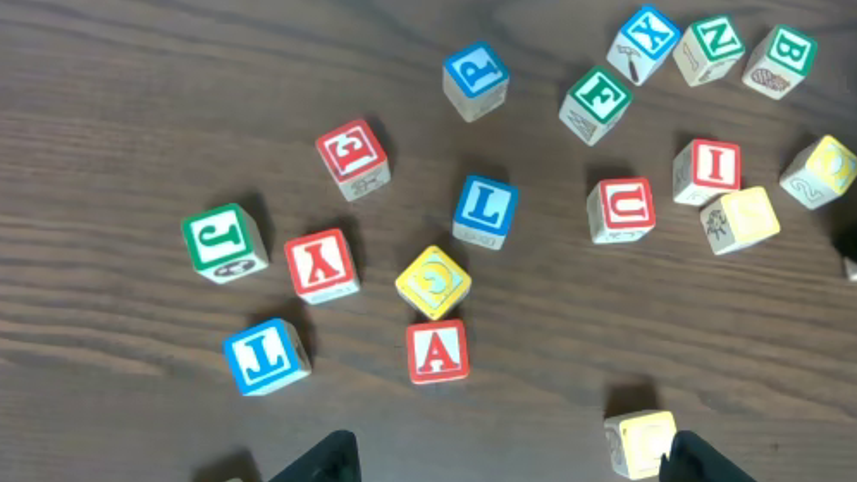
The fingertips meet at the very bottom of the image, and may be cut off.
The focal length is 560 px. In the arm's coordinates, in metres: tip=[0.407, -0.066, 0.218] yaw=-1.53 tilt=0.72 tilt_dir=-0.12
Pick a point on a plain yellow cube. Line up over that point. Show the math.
Plain yellow cube: at (644, 444)
Where the gripper would land: (448, 427)
Offset right in the image ≈ 0.101 m
Offset up in the image ≈ -0.008 m
Image right, in the arm's axes = (cos(yaw), sin(yaw)) = (cos(-1.53), sin(-1.53)) = (0.041, -0.999)
Image up, in the arm's axes = (-sin(yaw), cos(yaw)) = (0.999, 0.041)
Move = offset right · image right + offset up · image up = 0.101 · (0.041, -0.999) + (-0.008) · (0.999, 0.041) = (-0.004, -0.101) m
New position = tip + move = (0.407, -0.066) + (-0.004, -0.101) = (0.403, -0.167) m
Distance to move = √((-0.004)² + (-0.101)²) = 0.101 m
Lined up before moving (within 0.02 m)? 0.101 ≥ 0.02, so no
